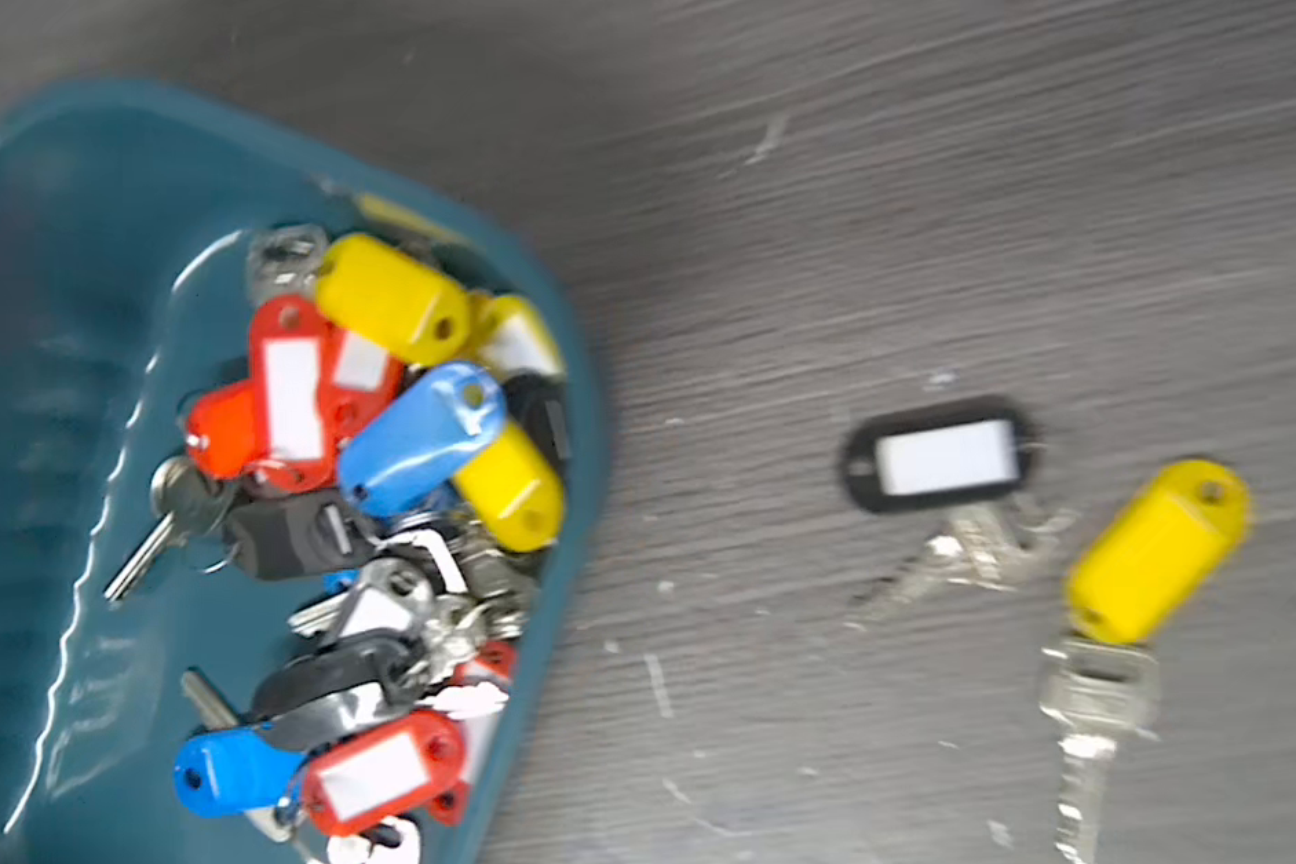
In this photo, which edge of the black-tagged key at pixel (942, 463) faces toward the yellow-tagged key at pixel (1156, 550): left or right? Right.
After a horizontal flip of the picture, would the yellow-tagged key at pixel (1156, 550) sit further to the left or right than the black-tagged key at pixel (942, 463)? Left.
